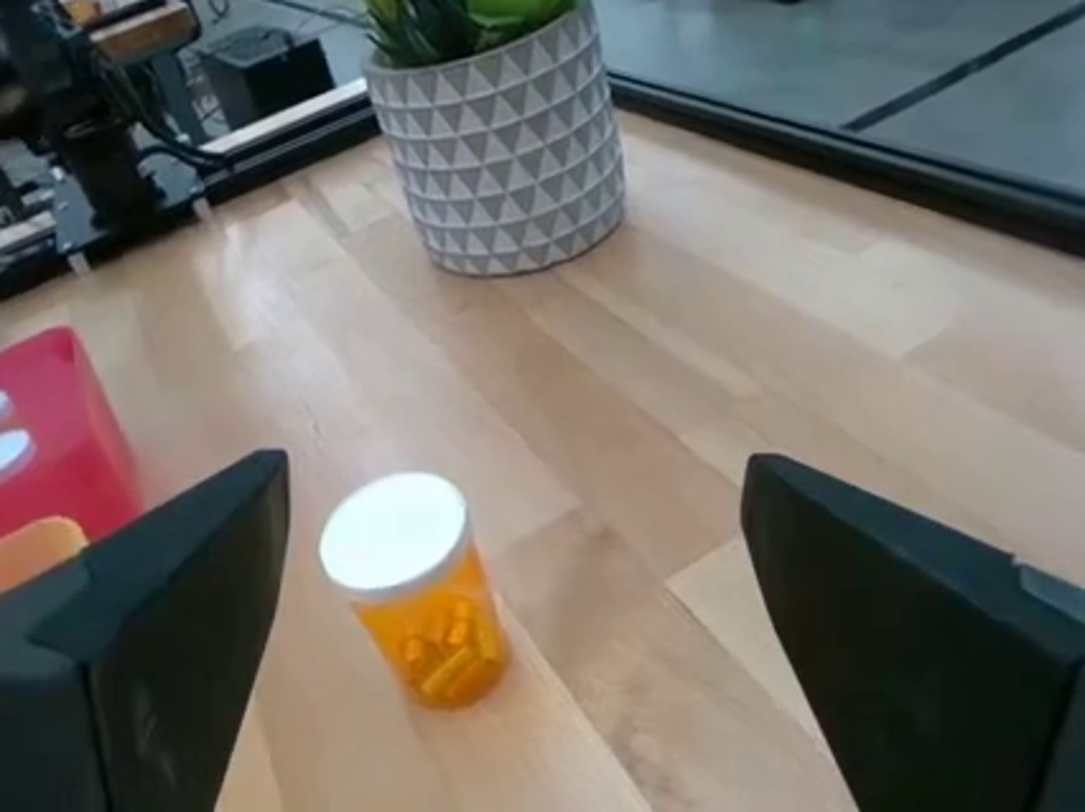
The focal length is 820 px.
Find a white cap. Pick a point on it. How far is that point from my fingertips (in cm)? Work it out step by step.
Where the fingertips would meet: pixel (523, 490), depth ≈ 10.9 cm
White cap: pixel (393, 543), depth ≈ 23.7 cm
Forward = object depth - fingertip depth = 23.7 - 10.9 = 12.8 cm
Right of the fingertips ≈ -2.5 cm
Down from the fingertips ≈ 3.7 cm
Straight-line distance = √(forward² + right² + down²) = √(12.8² + (-2.5)² + 3.7²) = 13.6 cm
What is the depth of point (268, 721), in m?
0.277
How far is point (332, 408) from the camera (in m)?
0.420
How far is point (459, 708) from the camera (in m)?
0.261
